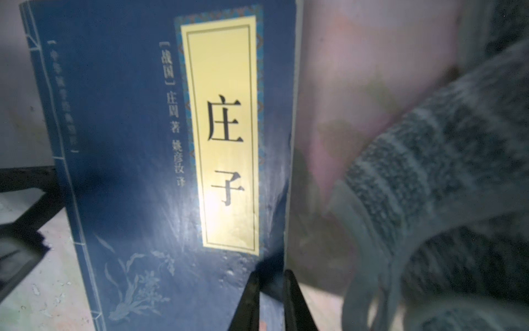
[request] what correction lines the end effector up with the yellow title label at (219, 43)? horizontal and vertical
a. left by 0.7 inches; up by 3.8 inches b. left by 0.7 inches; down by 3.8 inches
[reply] a
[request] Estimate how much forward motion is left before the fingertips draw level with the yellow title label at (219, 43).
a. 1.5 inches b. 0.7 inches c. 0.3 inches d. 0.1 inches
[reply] b
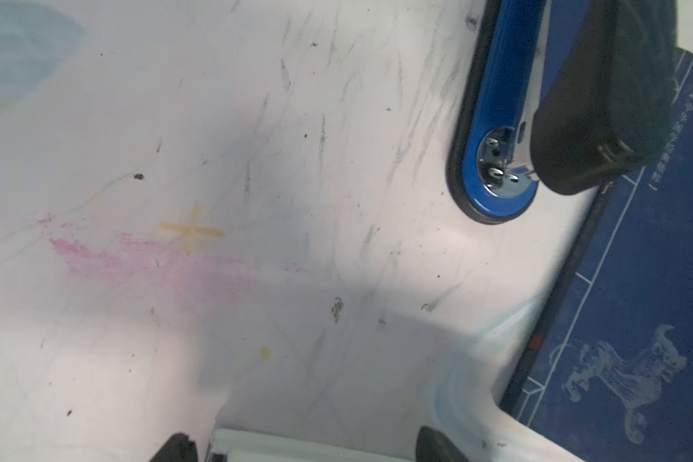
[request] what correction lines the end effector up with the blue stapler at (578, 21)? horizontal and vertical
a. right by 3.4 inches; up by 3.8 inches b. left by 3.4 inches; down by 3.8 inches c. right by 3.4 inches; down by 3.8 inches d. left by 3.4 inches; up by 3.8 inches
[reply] a
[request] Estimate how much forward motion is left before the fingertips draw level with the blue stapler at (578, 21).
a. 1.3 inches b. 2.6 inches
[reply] b
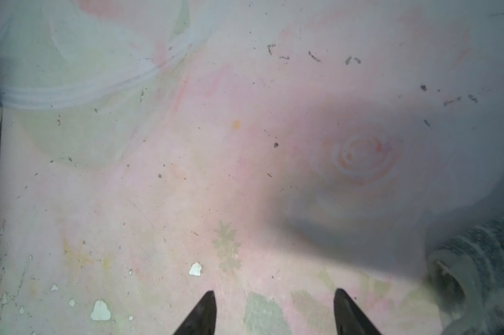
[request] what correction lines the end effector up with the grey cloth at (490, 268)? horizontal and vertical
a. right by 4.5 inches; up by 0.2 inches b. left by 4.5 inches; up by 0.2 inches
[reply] a
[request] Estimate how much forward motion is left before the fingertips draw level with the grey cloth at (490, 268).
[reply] 0.5 inches.
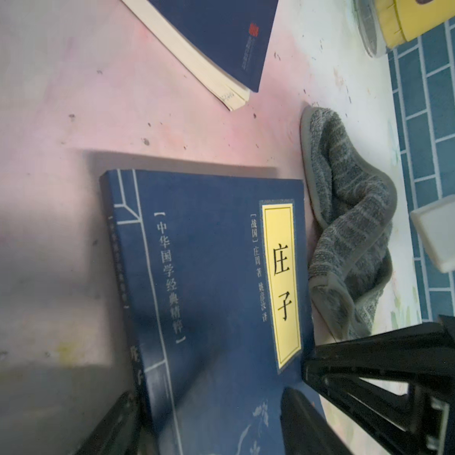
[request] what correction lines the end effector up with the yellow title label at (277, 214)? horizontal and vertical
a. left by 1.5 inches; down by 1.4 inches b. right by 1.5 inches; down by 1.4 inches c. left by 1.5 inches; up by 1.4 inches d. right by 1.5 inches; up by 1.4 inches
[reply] d
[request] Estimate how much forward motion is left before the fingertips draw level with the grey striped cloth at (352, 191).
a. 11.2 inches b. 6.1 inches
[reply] b
